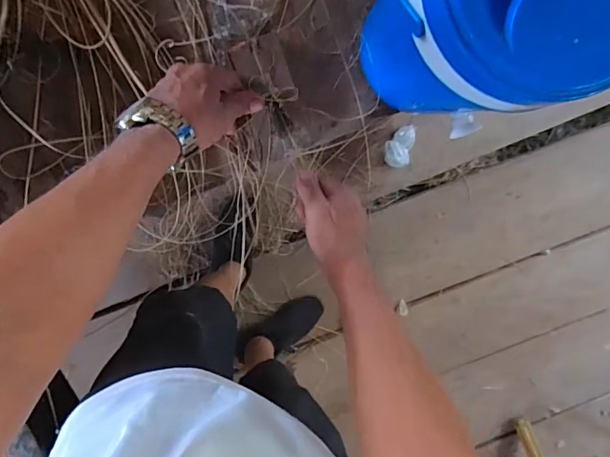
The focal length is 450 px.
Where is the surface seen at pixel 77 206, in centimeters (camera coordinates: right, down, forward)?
(-15.0, -1.4, 29.5)

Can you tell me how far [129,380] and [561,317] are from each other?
1324 millimetres

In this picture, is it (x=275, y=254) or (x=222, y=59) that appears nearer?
(x=222, y=59)

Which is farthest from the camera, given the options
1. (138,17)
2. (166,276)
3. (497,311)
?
(497,311)

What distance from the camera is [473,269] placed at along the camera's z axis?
1290 mm

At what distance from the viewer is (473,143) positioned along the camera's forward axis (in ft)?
4.067

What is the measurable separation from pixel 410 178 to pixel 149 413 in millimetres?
1013

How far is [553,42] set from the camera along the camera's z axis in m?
0.287

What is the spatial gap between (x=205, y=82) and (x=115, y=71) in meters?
0.123

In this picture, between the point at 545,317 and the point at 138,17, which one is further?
the point at 545,317

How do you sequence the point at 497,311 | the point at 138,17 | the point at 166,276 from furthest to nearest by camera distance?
the point at 497,311, the point at 166,276, the point at 138,17

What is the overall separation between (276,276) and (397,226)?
0.375m

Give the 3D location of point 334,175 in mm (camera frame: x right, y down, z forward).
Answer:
(81, -143, 1218)

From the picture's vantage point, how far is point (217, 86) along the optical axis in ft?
1.473

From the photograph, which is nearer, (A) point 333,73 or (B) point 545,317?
(A) point 333,73

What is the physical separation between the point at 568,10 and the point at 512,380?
4.408 ft

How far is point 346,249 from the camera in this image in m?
0.442

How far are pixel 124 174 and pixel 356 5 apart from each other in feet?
1.122

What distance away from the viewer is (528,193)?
1.272 metres

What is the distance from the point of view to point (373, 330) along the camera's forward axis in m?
0.385

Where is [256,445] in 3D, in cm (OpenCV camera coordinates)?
(-4.0, 17.7, 36.1)

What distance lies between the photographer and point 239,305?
4.168 ft

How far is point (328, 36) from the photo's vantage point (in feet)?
1.712
